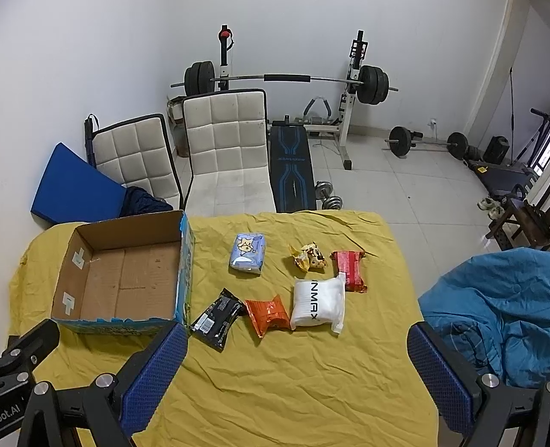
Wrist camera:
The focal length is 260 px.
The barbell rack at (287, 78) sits 164.9 cm from the camera.
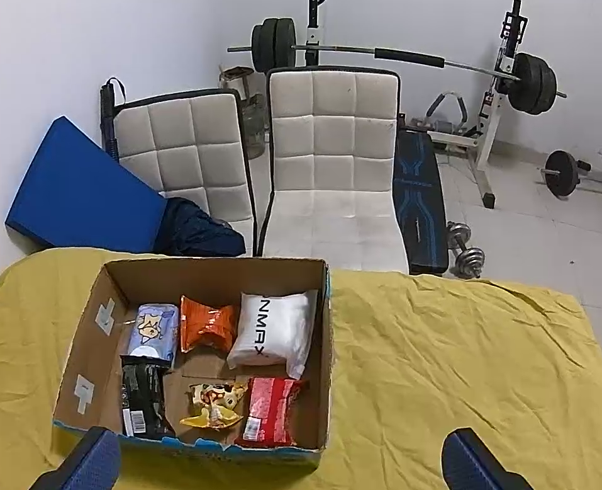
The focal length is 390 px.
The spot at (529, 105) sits 156.5 cm from the camera.
